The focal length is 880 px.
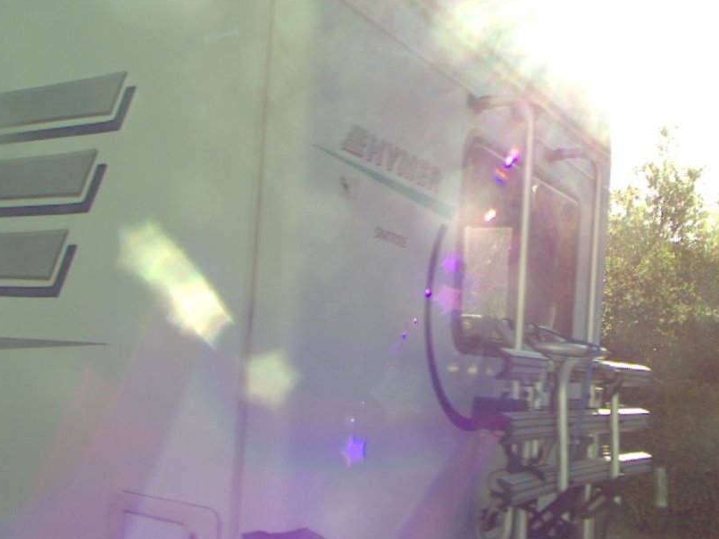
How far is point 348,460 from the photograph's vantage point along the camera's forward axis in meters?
2.01

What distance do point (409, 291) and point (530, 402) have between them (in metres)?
0.45

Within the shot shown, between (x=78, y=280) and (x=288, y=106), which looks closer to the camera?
(x=288, y=106)

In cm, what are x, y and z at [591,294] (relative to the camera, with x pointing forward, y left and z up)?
(277, -73, -8)

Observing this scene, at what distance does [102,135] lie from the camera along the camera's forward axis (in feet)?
7.26

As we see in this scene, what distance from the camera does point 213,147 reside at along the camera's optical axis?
2.03 m

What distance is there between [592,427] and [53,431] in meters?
1.53

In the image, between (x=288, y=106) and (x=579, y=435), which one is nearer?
(x=288, y=106)

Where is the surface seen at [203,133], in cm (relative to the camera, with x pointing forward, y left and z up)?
(203, 35, 29)

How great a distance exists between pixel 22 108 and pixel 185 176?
0.61m

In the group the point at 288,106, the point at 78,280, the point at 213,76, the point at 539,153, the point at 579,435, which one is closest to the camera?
the point at 288,106

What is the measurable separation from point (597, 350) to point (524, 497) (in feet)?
2.64

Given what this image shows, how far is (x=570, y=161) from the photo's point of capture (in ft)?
9.78

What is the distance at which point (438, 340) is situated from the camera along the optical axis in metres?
2.40

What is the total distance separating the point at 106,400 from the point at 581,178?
196 centimetres

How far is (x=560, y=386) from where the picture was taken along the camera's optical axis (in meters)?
2.35

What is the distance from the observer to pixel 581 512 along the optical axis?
274 centimetres

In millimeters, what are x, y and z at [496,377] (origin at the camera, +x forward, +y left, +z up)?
(2748, -432, -328)

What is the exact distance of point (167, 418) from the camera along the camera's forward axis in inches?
78.3

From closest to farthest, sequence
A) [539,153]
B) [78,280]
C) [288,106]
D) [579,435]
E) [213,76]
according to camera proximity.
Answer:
[288,106], [213,76], [78,280], [579,435], [539,153]

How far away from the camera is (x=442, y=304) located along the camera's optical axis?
240 cm

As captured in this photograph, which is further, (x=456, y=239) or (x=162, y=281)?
(x=456, y=239)

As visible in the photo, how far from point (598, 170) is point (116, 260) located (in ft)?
6.57
